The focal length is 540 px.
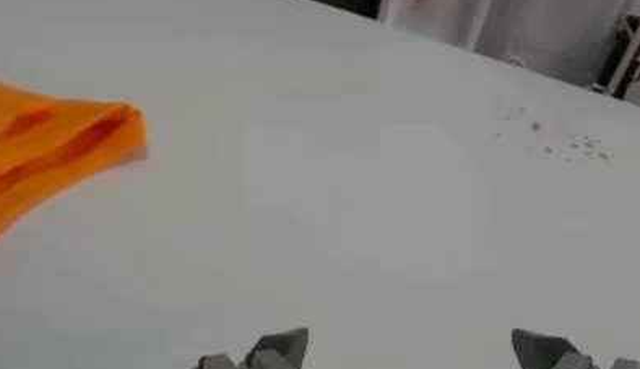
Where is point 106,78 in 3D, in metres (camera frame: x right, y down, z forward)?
(-0.163, -0.081, 0.445)

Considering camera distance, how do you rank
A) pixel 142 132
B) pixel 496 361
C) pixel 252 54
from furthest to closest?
pixel 252 54
pixel 142 132
pixel 496 361

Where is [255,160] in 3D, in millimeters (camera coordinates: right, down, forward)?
(-44, -17, 394)

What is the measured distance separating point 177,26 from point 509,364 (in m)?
0.43

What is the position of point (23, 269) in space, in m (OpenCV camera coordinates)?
(-0.147, 0.043, 0.286)

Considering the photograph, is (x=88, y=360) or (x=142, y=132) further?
(x=142, y=132)

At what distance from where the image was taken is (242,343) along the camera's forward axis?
0.27 meters

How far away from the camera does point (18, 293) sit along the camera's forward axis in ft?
0.90

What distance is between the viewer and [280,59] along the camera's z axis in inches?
20.85

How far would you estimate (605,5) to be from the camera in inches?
65.80

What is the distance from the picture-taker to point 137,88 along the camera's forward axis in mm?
442

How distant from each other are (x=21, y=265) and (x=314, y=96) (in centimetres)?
27.1

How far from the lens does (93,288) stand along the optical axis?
282 mm

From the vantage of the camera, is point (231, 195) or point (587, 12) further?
point (587, 12)

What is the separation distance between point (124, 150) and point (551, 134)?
386 mm

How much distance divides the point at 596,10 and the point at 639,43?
189 millimetres

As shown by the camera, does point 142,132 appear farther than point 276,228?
Yes

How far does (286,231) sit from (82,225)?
114mm

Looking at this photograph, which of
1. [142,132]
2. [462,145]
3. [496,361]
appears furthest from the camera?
[462,145]

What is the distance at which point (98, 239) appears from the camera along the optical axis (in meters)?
0.31

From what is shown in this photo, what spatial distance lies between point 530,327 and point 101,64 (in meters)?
0.38

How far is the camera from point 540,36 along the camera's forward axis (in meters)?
1.78

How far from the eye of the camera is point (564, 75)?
181.5 centimetres
